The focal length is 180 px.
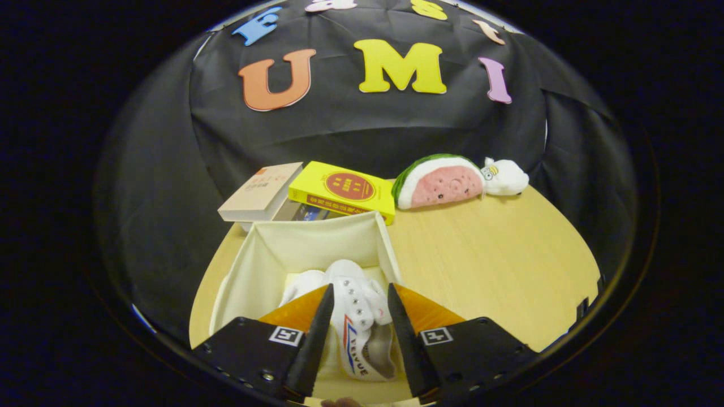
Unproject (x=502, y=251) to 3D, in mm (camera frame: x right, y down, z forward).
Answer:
(320, 122, 329)

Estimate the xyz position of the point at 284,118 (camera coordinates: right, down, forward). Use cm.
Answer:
(-32.3, -39.6, 57.4)

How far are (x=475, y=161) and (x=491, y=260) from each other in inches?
24.89

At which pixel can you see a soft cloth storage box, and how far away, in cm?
(305,242), 25.1 cm

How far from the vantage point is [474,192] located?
49.5 cm

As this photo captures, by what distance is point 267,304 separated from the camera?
196mm

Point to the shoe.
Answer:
(357, 323)

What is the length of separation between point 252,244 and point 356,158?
0.577 m

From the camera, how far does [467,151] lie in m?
0.714

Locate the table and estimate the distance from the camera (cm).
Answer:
(498, 271), 28.6 cm

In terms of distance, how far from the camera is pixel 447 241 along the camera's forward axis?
384 mm

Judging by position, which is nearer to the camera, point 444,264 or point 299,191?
point 444,264

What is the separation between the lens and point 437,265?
1.078 feet

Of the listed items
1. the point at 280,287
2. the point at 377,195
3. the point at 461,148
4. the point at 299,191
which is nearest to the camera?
the point at 280,287

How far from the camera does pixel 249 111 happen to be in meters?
0.525

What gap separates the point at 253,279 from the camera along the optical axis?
19.2 cm

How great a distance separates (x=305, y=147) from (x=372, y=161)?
0.915 feet

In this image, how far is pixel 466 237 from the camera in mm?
389

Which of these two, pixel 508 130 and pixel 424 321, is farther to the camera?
pixel 508 130

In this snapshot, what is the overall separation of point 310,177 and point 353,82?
46.4 cm
